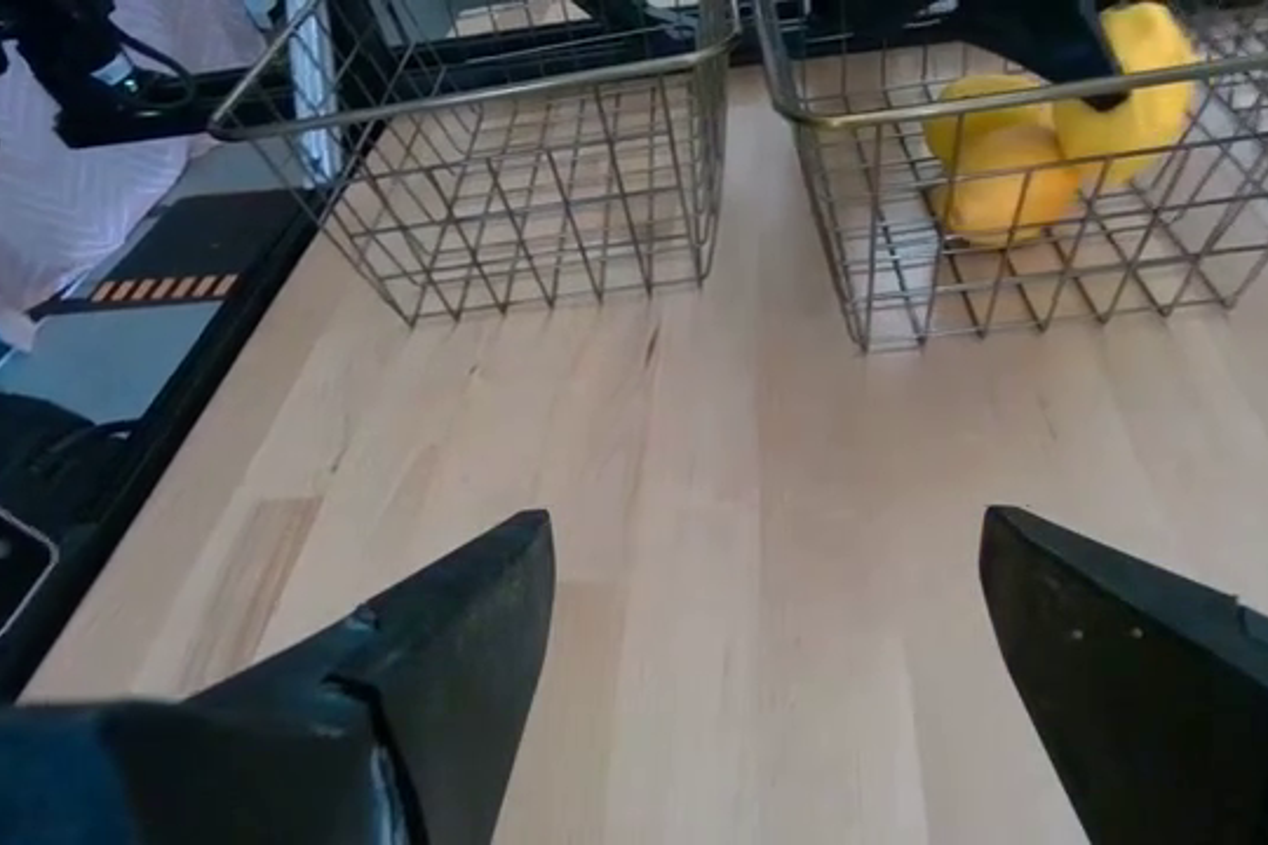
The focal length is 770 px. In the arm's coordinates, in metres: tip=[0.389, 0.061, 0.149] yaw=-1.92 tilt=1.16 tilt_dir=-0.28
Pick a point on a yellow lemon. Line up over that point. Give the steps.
Yellow lemon: pixel (978, 210)
Where the gripper would land: below the image
Gap right in the image ≈ 0.108 m
Gap up in the image ≈ 0.259 m
Image right, in the arm's axes = (cos(yaw), sin(yaw)) = (cos(-1.92), sin(-1.92)) = (-0.342, -0.940)
Image up, in the arm's axes = (-sin(yaw), cos(yaw)) = (0.940, -0.342)
Move = gap right × image right + gap up × image up = 0.108 × (-0.342, -0.940) + 0.259 × (0.940, -0.342) = (0.207, -0.190) m
Target = tip + move = (0.389, 0.061) + (0.207, -0.190) = (0.596, -0.129) m
Length of the move = √(0.207² + (-0.190)²) = 0.281 m
Lined up to begin with (within 0.02 m)? 0.281 ≥ 0.02, so no
